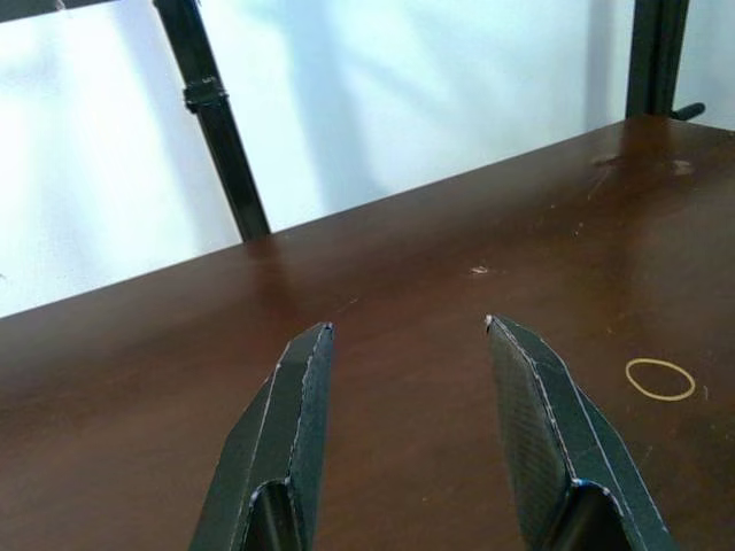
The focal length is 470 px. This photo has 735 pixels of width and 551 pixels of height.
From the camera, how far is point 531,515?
76mm

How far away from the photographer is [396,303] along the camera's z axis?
16.56 inches

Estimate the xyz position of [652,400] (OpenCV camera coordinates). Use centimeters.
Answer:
(16.8, 7.6, 27.9)

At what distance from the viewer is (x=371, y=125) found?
34.59 inches

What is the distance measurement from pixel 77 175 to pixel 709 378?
0.82 m

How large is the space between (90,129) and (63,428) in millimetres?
521

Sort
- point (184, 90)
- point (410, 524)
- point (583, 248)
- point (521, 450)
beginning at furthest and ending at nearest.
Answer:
point (184, 90) → point (583, 248) → point (410, 524) → point (521, 450)

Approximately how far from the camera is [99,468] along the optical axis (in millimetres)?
309

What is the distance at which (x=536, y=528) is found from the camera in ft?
0.24

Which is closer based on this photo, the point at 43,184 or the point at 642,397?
the point at 642,397

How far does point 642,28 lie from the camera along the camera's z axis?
2.684ft

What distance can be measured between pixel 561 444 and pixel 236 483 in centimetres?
4.7

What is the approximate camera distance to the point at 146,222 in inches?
31.04

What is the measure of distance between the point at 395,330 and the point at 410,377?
0.06 meters

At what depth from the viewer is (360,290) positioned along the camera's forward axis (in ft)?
1.48

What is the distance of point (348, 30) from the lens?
2.603 feet

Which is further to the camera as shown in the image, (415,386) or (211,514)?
(415,386)

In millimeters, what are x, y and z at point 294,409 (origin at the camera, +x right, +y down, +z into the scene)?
(-13, 22, 76)

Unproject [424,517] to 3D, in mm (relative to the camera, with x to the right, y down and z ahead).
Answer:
(26, 126, 241)

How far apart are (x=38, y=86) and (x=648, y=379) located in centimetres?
81.1

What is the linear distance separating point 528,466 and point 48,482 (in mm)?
348

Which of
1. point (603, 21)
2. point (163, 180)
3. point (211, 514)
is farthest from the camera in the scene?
point (603, 21)

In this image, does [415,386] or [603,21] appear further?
[603,21]
